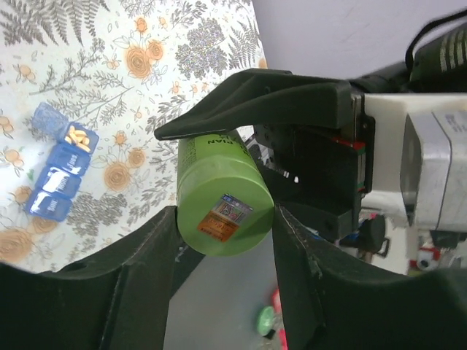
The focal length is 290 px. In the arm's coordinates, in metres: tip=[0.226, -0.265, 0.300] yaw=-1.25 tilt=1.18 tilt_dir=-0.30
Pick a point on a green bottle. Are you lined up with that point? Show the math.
Green bottle: pixel (224, 200)
Where the gripper would land, going straight down: (21, 189)
Error right in the image ~ -0.011 m, ignoring height (the point only appears right of the landing spot because of the viewpoint)
Error up in the image ~ 0.008 m, ignoring height (the point only appears below the landing spot because of the viewpoint)
Image right, in the arm's axes = (cos(yaw), sin(yaw)) = (cos(-1.25), sin(-1.25)) = (0.315, -0.949)
Image up, in the arm's axes = (-sin(yaw), cos(yaw)) = (0.949, 0.315)
Move = error right * image right + error up * image up = -0.011 * (0.315, -0.949) + 0.008 * (0.949, 0.315) = (0.004, 0.013) m
Goal = tip + move = (0.226, -0.265) + (0.004, 0.013) = (0.230, -0.252) m
Distance to move = sqrt(0.004**2 + 0.013**2) = 0.014 m
Lined up (within 0.02 m)? 0.014 < 0.02, so yes
